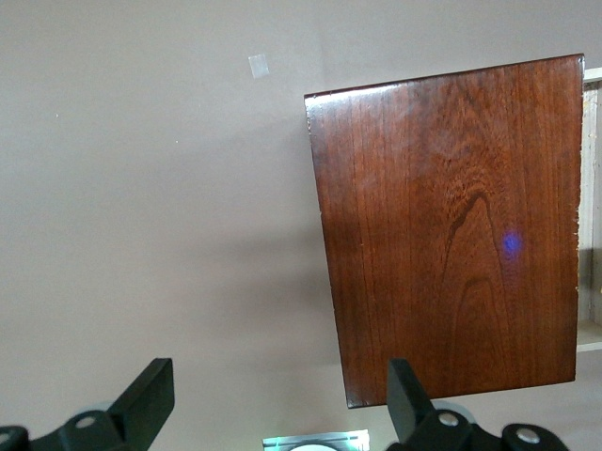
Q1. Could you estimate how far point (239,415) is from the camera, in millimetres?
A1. Roughly 661 millimetres from the viewpoint.

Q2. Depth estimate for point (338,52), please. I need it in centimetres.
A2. It's about 52.0 centimetres away.

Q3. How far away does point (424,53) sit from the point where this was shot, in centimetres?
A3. Close to 51.8 centimetres.

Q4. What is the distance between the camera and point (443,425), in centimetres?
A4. Close to 10.1 centimetres.

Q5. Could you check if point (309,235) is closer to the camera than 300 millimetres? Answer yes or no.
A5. no

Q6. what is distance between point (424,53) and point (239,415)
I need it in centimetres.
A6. About 67.6 centimetres.

